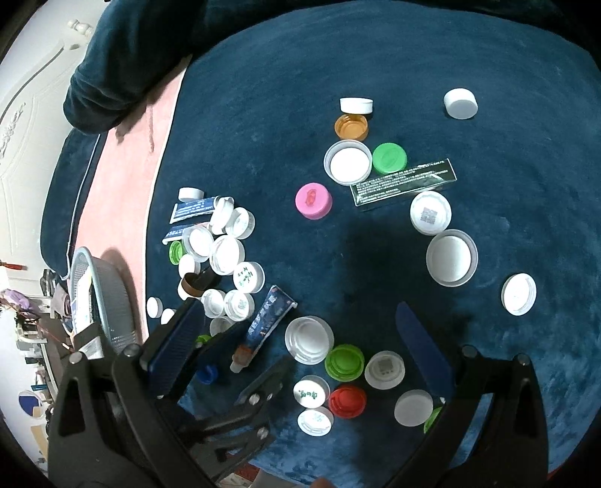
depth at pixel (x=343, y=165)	17.0 cm
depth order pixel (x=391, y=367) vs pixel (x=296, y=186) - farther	pixel (x=296, y=186)
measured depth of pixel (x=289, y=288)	18.4 cm
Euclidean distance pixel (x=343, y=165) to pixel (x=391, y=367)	15.7 cm
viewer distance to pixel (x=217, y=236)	22.3 cm
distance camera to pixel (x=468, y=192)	13.1 cm
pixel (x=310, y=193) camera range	17.5 cm
